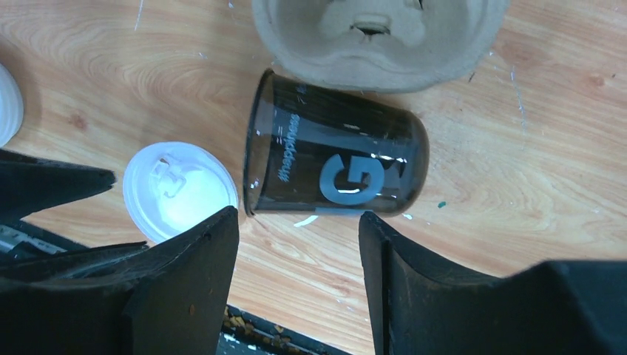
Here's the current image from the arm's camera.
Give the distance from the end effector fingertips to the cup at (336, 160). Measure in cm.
3.2
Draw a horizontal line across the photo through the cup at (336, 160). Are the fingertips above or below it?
below
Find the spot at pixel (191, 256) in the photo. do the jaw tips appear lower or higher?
higher
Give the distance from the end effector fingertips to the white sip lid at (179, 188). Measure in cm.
14.9
